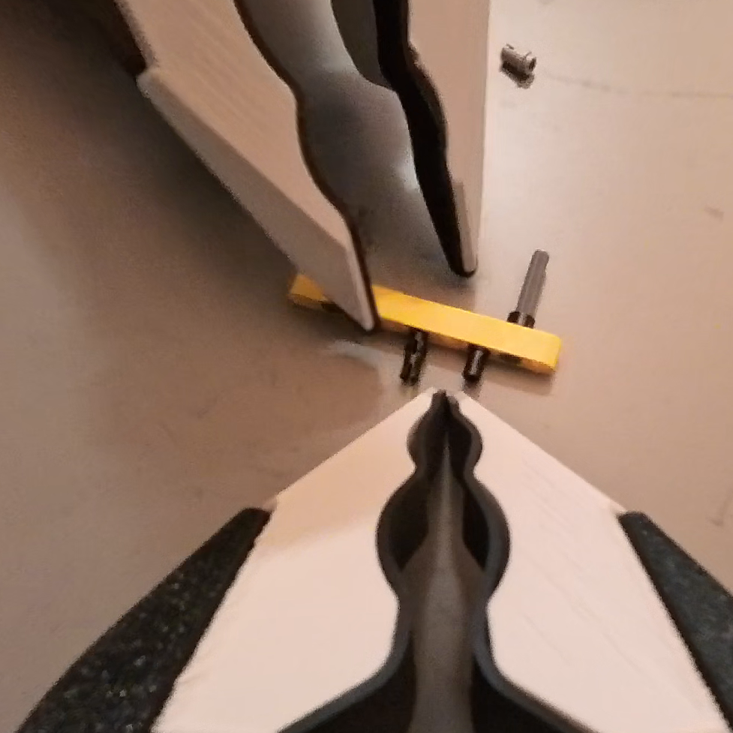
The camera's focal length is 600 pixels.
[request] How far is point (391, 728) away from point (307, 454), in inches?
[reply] Around 4 inches
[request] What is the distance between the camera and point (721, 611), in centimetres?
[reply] Around 7 centimetres
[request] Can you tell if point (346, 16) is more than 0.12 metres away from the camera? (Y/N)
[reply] Y
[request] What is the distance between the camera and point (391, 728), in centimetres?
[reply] Around 7 centimetres
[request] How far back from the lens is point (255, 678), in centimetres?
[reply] Around 7 centimetres
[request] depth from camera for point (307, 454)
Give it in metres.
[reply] Around 0.16 metres
